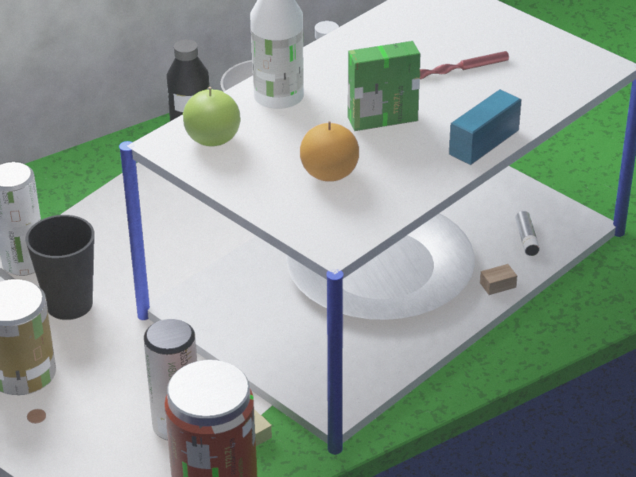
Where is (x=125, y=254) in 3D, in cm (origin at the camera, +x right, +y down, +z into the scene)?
(-23.3, 2.0, 197.9)

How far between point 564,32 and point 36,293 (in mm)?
677

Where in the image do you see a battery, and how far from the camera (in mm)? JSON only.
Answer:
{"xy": [527, 233], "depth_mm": 1955}

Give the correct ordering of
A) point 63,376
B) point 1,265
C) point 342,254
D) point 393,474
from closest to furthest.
point 342,254 → point 63,376 → point 1,265 → point 393,474

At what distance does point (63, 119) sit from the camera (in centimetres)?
230.2

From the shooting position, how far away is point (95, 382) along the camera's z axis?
1.81 meters

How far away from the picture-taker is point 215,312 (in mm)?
1876

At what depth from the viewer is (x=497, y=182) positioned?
6.770ft

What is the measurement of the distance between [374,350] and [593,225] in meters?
0.35

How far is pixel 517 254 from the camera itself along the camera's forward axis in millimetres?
1953

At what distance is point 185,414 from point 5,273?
1.384ft

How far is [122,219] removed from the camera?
6.671 feet

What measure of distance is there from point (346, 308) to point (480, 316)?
154 millimetres

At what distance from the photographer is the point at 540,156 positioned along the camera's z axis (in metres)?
2.13

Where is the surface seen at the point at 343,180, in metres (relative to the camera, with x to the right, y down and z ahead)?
(0.027, -0.059, 1.690)

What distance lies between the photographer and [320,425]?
1735mm

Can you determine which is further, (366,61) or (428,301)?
(428,301)

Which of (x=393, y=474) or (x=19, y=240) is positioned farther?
(x=393, y=474)
